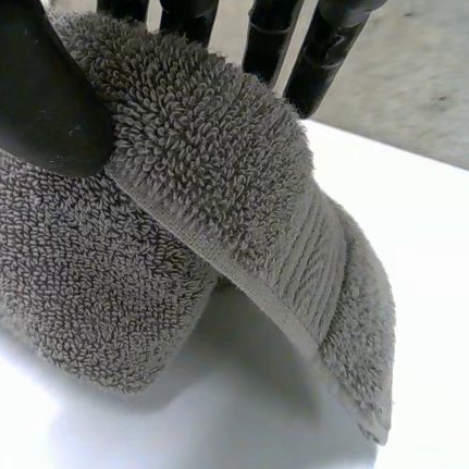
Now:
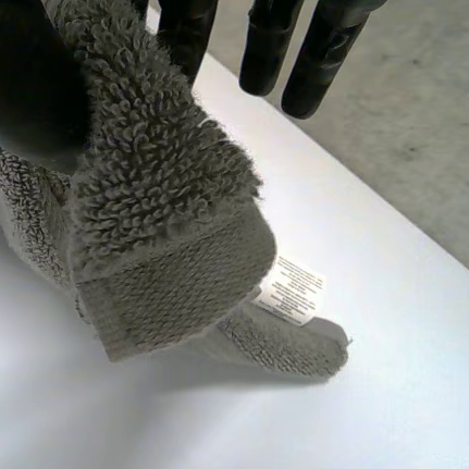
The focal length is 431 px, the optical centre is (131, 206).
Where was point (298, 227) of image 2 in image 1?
[366, 206]
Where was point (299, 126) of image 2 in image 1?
[312, 119]
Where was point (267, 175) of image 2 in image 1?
hidden
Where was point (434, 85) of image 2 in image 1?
[440, 28]
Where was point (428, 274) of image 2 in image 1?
out of view
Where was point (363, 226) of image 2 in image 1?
[430, 188]
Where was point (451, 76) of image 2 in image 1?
[454, 14]
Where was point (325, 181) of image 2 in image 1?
[366, 158]
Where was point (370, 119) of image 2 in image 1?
[385, 85]
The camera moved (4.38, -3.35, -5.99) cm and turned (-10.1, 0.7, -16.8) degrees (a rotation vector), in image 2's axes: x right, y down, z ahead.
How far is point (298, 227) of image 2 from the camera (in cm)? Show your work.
Same point in image 1: (366, 206)
Lens distortion: small
Without the rotation = (366, 206) rotated by (10.1, -0.7, 16.8) degrees = (361, 198)
Disparity in x = 361 - 298 = 63 px
Pixels from centre = 361 - 131 = 230 px
Depth = (focal length × move right - pixels from centre × move ahead) / disparity = (431 × 4.38 - 230 × (-5.99)) / 63 = (1887.78 - (-1377.7)) / 63 = 3265.48 / 63 = 51.8 cm
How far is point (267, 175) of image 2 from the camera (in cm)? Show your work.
Same point in image 1: hidden, so can't triangulate
Depth ≈ 57.6 cm
